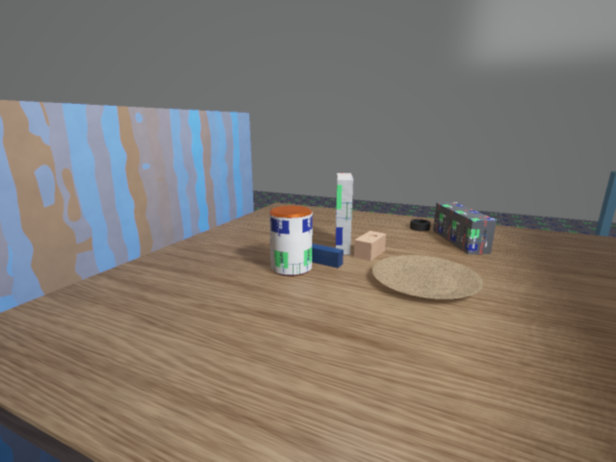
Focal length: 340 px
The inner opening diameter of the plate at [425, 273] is 16.6 cm.
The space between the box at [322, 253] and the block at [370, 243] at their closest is 4.6 cm.
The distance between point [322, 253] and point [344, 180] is 14.3 cm.
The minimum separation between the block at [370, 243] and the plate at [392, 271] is 3.1 cm.
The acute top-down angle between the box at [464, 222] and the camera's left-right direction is 85°.
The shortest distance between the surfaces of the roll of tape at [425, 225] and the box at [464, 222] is 0.9 cm.
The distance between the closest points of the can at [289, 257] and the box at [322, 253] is 0.7 cm.
